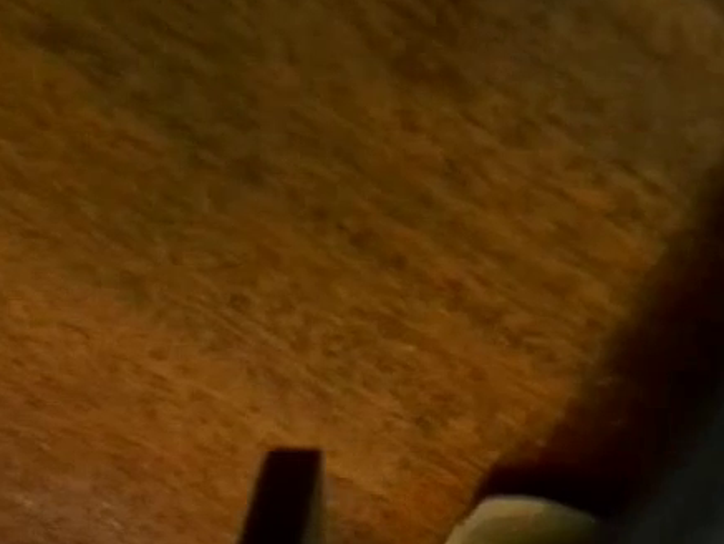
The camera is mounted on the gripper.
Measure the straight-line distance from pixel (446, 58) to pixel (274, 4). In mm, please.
Roughly 25 millimeters
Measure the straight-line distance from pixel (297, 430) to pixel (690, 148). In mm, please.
Roughly 93 millimeters
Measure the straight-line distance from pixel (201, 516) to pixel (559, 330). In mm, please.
Roughly 92 millimeters
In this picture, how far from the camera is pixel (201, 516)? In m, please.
Roughly 0.249 meters
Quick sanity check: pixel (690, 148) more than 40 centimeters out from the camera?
No
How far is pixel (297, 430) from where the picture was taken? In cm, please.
Roughly 22.6 centimeters
